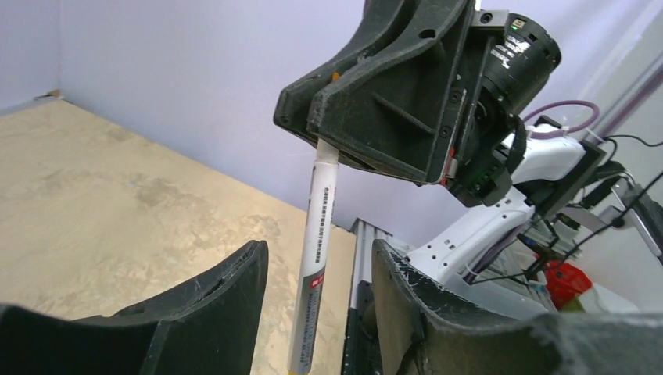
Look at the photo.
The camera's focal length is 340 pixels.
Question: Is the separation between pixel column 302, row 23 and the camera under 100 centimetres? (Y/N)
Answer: Y

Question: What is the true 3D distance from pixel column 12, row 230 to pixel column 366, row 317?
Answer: about 52.2 centimetres

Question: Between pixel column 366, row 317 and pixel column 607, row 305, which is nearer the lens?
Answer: pixel column 366, row 317

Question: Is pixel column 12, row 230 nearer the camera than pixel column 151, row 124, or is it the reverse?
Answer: pixel column 12, row 230

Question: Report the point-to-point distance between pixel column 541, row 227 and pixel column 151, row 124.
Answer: about 132.4 centimetres

